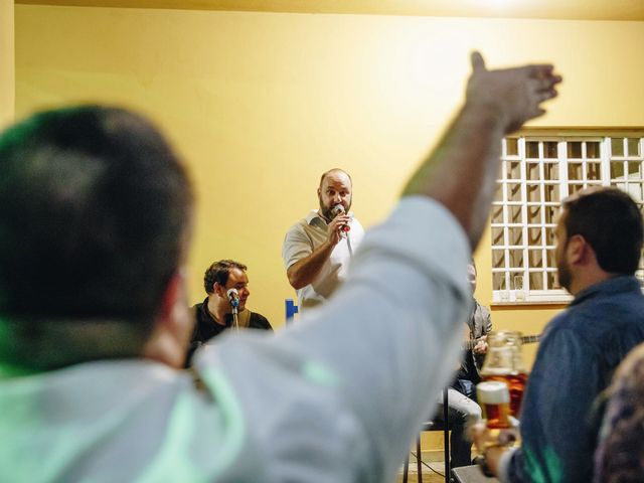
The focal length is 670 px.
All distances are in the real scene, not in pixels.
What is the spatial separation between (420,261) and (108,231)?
0.67ft

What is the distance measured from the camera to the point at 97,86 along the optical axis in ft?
16.6

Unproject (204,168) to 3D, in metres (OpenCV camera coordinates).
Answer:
(-0.90, -0.56, 5.11)

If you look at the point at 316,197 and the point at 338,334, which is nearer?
the point at 338,334

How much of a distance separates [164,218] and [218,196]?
4717mm

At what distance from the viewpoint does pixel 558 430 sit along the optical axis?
62.8 inches

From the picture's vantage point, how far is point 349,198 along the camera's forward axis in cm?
387

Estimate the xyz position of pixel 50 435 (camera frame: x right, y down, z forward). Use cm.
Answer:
(-15, 11, 38)

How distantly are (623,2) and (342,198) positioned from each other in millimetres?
3050

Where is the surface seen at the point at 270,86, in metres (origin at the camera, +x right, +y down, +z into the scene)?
(-0.40, -1.20, 5.17)

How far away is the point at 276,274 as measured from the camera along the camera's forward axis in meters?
5.07

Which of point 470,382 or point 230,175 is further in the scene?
point 230,175

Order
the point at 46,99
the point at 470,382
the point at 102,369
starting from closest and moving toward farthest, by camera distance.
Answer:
the point at 102,369 → the point at 470,382 → the point at 46,99

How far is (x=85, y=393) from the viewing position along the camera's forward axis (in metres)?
0.39

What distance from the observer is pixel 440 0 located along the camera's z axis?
509cm

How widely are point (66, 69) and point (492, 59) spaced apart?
130 inches

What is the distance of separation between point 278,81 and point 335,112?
50 cm

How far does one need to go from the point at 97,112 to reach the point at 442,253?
0.86ft

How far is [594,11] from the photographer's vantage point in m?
5.34

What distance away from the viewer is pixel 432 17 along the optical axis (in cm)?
535

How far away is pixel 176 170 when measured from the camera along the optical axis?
0.47 m

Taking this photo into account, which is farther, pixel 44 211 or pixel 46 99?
pixel 46 99

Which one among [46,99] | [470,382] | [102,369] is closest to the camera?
[102,369]
